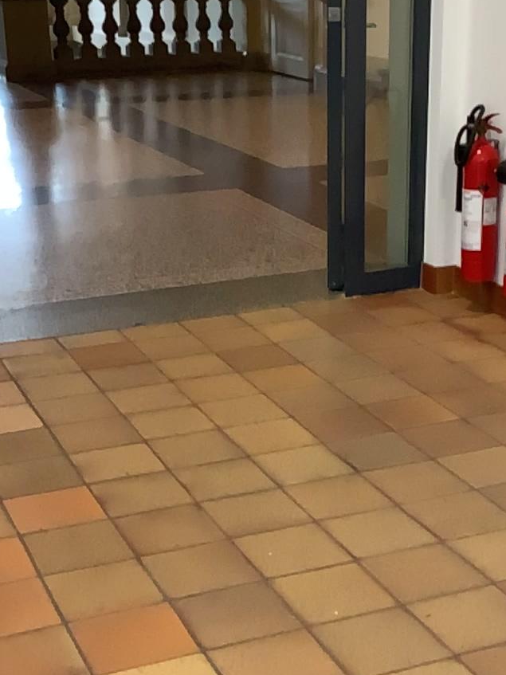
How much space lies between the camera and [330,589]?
307 centimetres

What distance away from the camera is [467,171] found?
4946mm

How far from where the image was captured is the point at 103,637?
2866 mm

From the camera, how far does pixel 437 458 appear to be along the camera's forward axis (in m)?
3.80

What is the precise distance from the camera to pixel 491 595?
3.01m

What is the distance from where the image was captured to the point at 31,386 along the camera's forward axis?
441cm

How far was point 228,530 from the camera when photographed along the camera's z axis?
3379 mm

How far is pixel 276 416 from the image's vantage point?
413 centimetres
